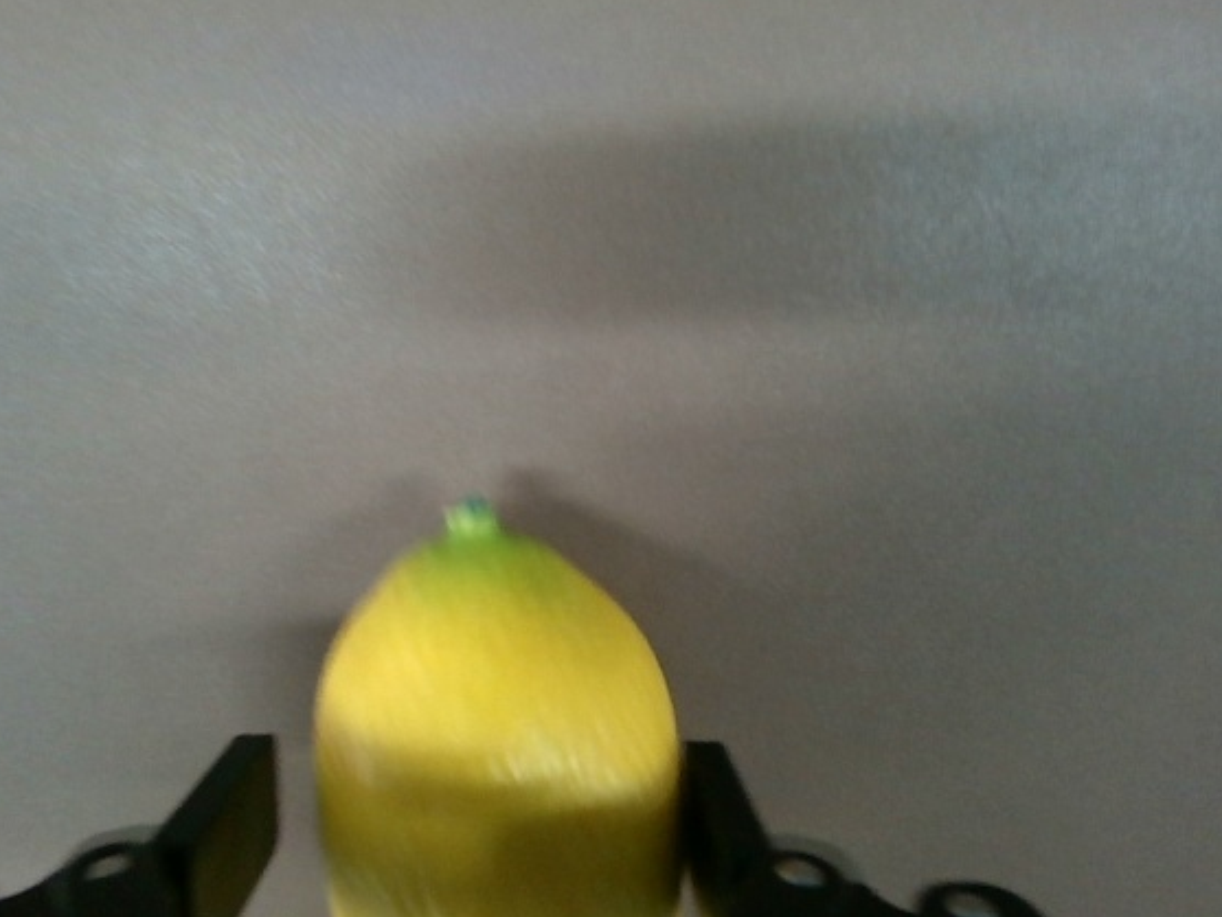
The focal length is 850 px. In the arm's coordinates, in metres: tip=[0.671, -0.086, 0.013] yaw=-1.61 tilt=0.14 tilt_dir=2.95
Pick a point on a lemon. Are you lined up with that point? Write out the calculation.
Lemon: at (494, 751)
Spot straight below the gripper: (479, 795)
Error right in the picture ≈ 0.006 m
Error up in the picture ≈ 0.029 m
Picture right, in the arm's axes = (cos(yaw), sin(yaw)) = (cos(-1.61), sin(-1.61)) = (-0.039, -0.999)
Picture up, in the arm's axes = (-sin(yaw), cos(yaw)) = (0.999, -0.039)
Move = error right * picture right + error up * picture up = 0.006 * (-0.039, -0.999) + 0.029 * (0.999, -0.039) = (0.029, -0.007) m
New position = tip + move = (0.671, -0.086) + (0.029, -0.007) = (0.700, -0.093) m
Length of the move = sqrt(0.029^2 + (-0.007)^2) = 0.030 m
Lined up (within 0.02 m)? 0.030 >= 0.02, so no
